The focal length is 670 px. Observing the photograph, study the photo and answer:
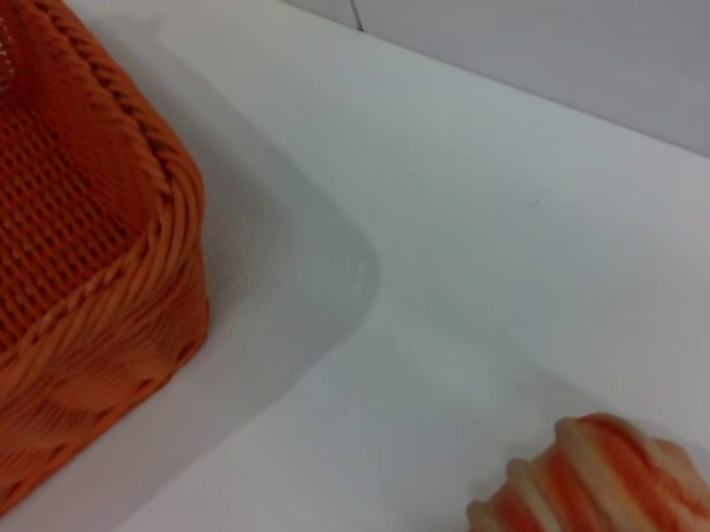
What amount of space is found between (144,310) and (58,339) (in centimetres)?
2.7

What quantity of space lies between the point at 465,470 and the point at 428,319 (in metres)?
0.06

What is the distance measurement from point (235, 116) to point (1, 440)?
200mm

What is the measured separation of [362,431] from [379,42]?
0.21 meters

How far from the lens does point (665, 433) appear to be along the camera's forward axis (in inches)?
8.67

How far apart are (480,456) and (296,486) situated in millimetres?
66

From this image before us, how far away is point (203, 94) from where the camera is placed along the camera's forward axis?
0.37 m

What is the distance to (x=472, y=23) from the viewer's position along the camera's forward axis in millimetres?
301

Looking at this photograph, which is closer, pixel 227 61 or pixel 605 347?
pixel 605 347

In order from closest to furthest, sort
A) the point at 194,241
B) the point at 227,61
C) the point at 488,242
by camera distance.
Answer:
the point at 194,241 → the point at 488,242 → the point at 227,61

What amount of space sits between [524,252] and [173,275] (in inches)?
5.46

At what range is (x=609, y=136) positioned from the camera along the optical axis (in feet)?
0.94

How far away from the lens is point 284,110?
0.34 meters

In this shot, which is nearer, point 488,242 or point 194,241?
point 194,241

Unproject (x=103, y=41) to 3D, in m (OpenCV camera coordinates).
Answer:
(-0.159, -0.139, 0.418)

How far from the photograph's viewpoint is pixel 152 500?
0.25 m

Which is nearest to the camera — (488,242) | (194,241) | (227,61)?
(194,241)

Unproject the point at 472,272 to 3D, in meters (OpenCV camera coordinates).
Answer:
(0.044, 0.002, 0.269)

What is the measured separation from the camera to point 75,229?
1.047 feet

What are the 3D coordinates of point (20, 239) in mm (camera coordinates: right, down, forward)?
(-162, -13, 320)

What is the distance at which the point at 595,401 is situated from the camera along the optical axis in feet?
0.76

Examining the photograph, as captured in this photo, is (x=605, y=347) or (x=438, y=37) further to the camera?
(x=438, y=37)

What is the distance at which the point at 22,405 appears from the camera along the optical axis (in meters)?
0.20
